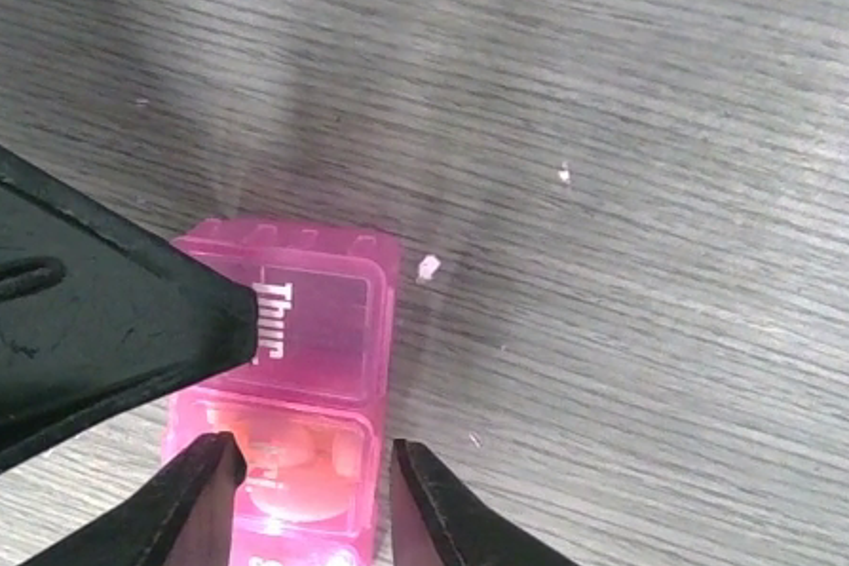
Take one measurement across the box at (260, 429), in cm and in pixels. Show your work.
True size ≈ 4.1 cm
Opposite edges: (165, 422), (383, 439)
Size in pixels = √((383 − 165)² + (439 − 422)²) = 219 px
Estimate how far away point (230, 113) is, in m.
0.150
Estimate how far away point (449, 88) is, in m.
0.139
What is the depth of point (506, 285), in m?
0.151
